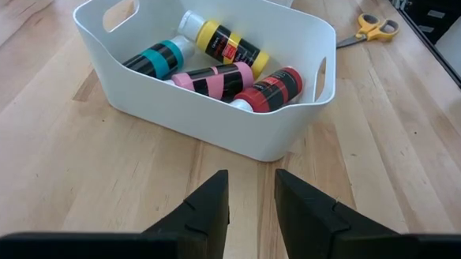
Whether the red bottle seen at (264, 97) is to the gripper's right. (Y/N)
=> Y
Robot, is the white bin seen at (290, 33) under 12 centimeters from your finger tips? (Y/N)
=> N
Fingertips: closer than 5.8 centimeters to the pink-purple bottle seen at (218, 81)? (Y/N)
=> N
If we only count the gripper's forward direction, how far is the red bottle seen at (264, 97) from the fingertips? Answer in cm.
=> 12.5
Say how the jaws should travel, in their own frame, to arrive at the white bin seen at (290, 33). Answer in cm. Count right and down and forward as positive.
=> (5.0, -6.3, 18.4)
